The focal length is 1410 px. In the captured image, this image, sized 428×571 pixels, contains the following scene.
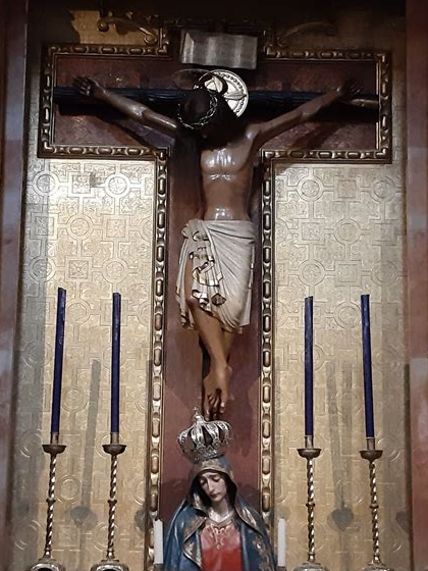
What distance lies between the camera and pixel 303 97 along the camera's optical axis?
542 centimetres

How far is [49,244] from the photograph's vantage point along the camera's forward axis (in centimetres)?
539

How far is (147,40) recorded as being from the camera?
18.3ft

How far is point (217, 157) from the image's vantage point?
5.25 meters

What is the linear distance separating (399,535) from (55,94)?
2.12 m

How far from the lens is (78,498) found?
204 inches

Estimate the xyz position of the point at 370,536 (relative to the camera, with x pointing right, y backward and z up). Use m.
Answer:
(0.57, -5.14, -0.92)

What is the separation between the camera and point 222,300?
507 centimetres

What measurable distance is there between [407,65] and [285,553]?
1.92 metres

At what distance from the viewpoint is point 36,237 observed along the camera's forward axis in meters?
5.40

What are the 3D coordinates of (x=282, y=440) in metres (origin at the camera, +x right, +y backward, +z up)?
(0.26, -5.24, -0.58)

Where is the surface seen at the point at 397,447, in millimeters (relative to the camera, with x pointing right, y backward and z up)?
(683, -5225, -600)

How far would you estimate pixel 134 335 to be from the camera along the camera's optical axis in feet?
17.5

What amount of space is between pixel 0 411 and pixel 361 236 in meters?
1.53

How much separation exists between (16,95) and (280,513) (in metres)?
1.85

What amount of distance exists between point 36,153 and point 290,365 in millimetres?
1285

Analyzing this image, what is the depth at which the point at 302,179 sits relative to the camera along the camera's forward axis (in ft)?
18.0

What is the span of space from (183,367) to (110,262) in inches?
19.6
